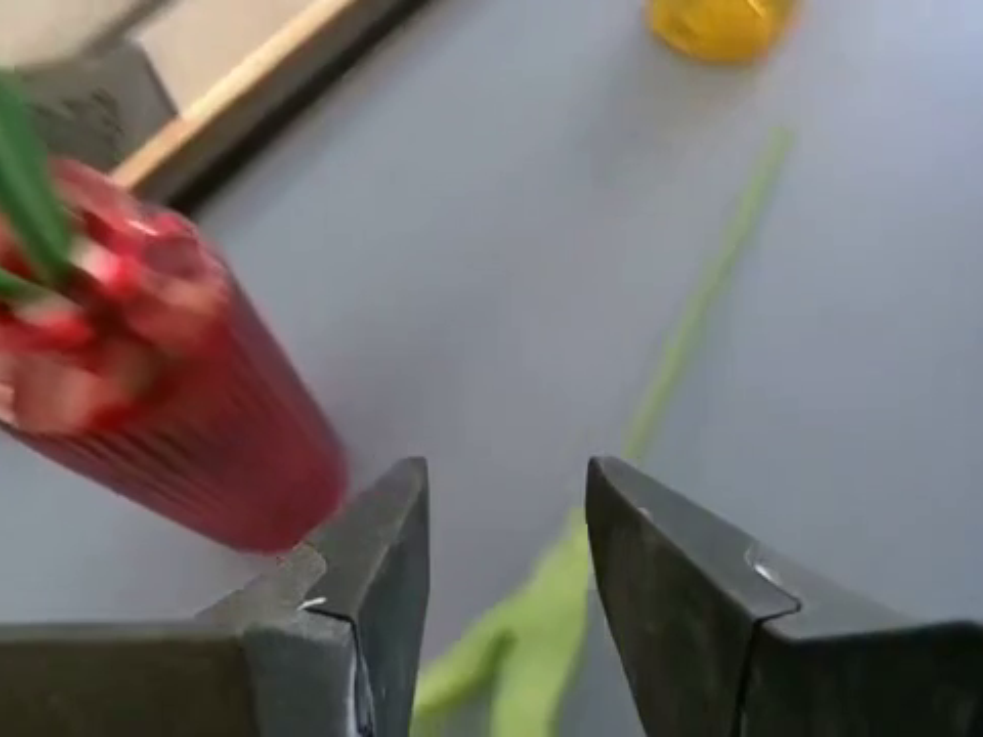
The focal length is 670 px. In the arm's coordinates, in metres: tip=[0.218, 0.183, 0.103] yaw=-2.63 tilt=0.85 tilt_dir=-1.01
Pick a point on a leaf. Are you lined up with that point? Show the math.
Leaf: pixel (533, 613)
Going straight down, the gripper lands at: (503, 604)
Gap right in the picture: about 0.009 m
Gap up in the picture: about -0.003 m
Picture right, in the arm's axes = (cos(yaw), sin(yaw)) = (cos(-2.63), sin(-2.63)) = (-0.872, -0.490)
Picture up, in the arm's axes = (-sin(yaw), cos(yaw)) = (0.490, -0.872)
Move = gap right * picture right + gap up * picture up = 0.009 * (-0.872, -0.490) + (-0.003) * (0.490, -0.872) = (-0.009, -0.002) m
New position = tip + move = (0.218, 0.183) + (-0.009, -0.002) = (0.209, 0.181) m
Length of the move = sqrt((-0.009)^2 + (-0.002)^2) = 0.009 m
Lined up (within 0.02 m)? 0.009 < 0.02, so yes
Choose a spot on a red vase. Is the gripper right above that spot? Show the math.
Red vase: pixel (136, 369)
Going straight down, the gripper lands at: (503, 604)
Gap right in the picture: about -0.063 m
Gap up in the picture: about 0.019 m
Picture right, in the arm's axes = (cos(yaw), sin(yaw)) = (cos(-2.63), sin(-2.63)) = (-0.872, -0.490)
Picture up, in the arm's axes = (-sin(yaw), cos(yaw)) = (0.490, -0.872)
Move = gap right * picture right + gap up * picture up = -0.063 * (-0.872, -0.490) + 0.019 * (0.490, -0.872) = (0.064, 0.014) m
New position = tip + move = (0.218, 0.183) + (0.064, 0.014) = (0.282, 0.197) m
Length of the move = sqrt(0.064^2 + 0.014^2) = 0.066 m
Lined up (within 0.02 m)? 0.066 >= 0.02, so no
